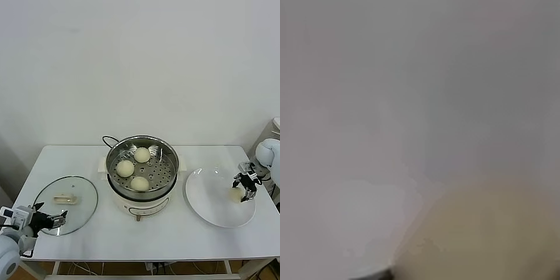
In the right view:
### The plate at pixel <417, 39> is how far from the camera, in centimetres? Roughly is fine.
24

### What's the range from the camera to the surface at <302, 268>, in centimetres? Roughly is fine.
24

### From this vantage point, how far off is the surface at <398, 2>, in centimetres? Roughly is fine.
24

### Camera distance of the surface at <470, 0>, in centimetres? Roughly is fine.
24

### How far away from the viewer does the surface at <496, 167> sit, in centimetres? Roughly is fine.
25

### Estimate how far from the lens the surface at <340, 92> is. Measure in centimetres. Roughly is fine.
24

